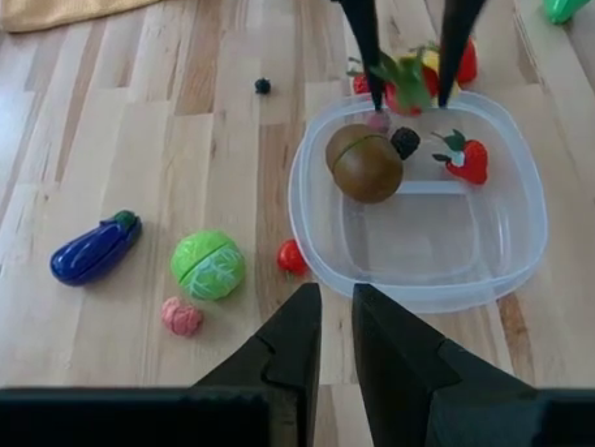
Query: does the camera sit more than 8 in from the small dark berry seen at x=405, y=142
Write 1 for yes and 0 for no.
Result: 1
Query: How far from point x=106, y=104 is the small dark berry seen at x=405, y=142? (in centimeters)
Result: 28.9 cm
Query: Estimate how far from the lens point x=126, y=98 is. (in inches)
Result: 16.4 in
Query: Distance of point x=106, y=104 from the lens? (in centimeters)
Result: 41.6 cm
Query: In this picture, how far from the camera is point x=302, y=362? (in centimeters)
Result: 6.5 cm
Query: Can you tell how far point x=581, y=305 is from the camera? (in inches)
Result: 11.4 in
